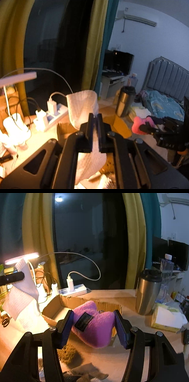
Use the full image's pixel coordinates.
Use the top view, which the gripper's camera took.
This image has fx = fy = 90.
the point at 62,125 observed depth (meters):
0.301
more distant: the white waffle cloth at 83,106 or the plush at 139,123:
plush
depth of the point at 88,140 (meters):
0.072
